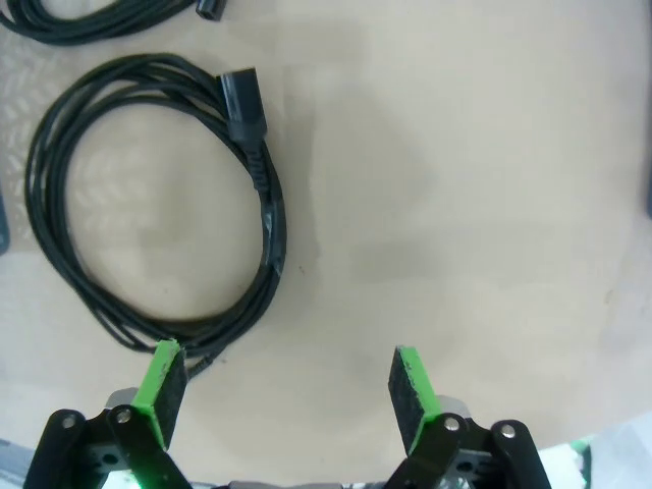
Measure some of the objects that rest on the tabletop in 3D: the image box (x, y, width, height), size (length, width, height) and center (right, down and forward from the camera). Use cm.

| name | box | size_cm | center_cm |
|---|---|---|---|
| coiled black cable | [24, 54, 262, 324] | [18.9, 15.5, 2.6] | [-9.7, -0.5, 18.1] |

